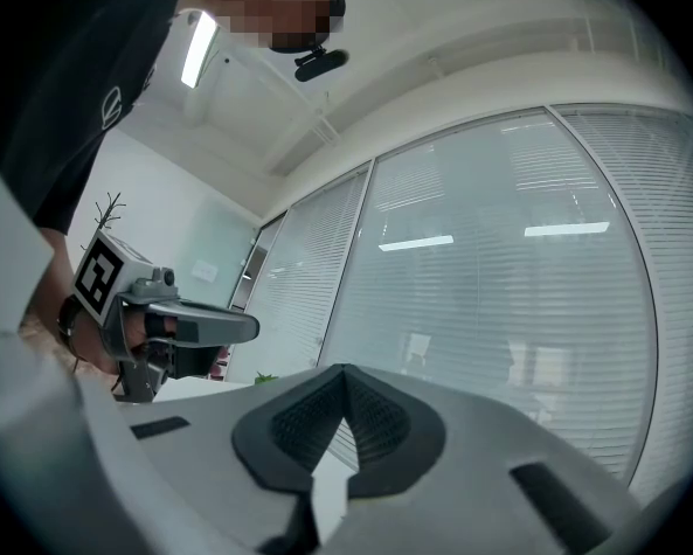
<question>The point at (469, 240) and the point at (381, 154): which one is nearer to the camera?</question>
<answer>The point at (469, 240).</answer>
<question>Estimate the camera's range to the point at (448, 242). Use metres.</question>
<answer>0.565 m.</answer>
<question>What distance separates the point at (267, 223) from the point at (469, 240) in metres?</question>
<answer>2.563 m.</answer>
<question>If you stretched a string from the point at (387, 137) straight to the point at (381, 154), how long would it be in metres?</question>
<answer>0.264 m.</answer>
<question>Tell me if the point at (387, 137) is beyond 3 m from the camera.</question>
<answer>No.</answer>
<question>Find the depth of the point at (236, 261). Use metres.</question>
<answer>2.281 m.</answer>
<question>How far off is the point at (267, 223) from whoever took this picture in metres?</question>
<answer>2.419 m.</answer>
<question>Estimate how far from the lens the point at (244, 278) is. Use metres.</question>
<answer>2.344 m.</answer>
